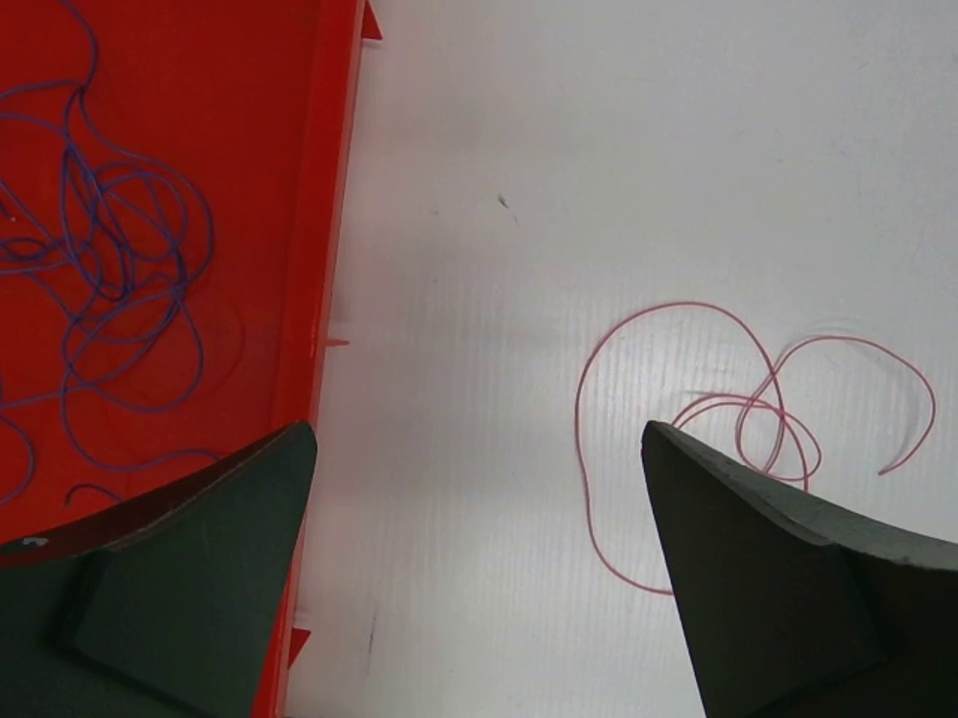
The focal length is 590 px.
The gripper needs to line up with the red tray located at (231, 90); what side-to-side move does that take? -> left 12.2 centimetres
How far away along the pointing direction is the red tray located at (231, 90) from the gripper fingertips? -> 20.5 centimetres
